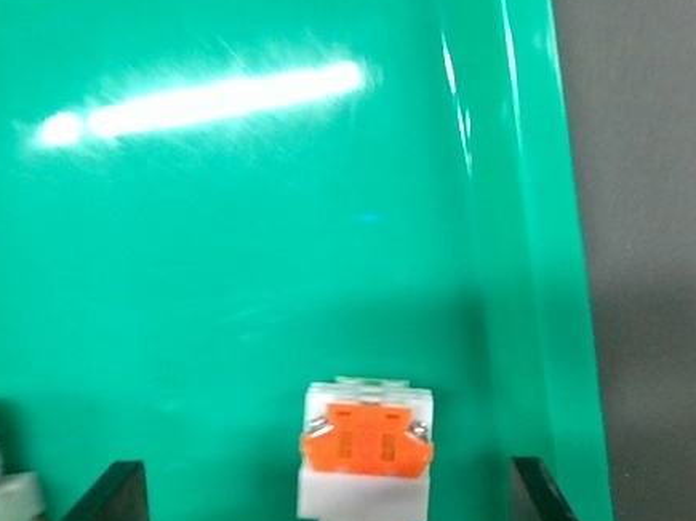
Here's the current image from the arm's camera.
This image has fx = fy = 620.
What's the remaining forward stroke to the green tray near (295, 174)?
Roughly 37 millimetres

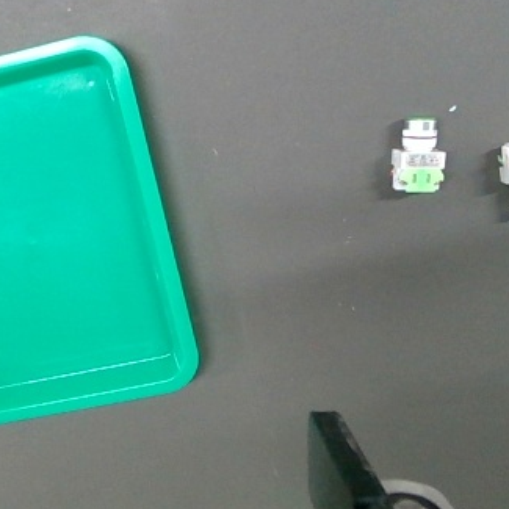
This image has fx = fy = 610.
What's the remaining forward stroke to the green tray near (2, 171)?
Roughly 399 millimetres

